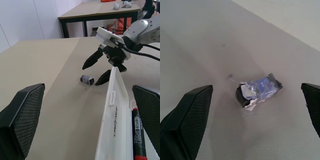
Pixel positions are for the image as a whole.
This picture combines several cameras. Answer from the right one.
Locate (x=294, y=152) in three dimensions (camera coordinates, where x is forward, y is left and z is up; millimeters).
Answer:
(97, -41, -55)

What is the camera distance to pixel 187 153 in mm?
63

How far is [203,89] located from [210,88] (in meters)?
0.01

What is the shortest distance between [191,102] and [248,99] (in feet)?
0.16

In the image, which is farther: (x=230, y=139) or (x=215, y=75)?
(x=215, y=75)

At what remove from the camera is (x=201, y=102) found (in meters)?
0.08

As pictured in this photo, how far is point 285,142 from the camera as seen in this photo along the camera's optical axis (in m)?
0.10

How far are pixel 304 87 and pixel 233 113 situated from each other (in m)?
0.06

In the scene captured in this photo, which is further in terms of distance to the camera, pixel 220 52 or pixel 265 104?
pixel 220 52

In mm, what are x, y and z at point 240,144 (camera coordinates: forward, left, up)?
(102, 0, -50)

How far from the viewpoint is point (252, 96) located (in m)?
0.11

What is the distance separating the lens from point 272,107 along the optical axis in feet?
0.39

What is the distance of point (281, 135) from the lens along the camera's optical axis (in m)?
0.11

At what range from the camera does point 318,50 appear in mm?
168

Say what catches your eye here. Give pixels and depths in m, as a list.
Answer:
- torn blue-and-white wrapper (257, 89): 0.111 m

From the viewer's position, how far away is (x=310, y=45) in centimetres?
17.3

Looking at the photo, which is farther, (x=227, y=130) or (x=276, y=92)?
(x=276, y=92)

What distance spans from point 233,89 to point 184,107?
66mm
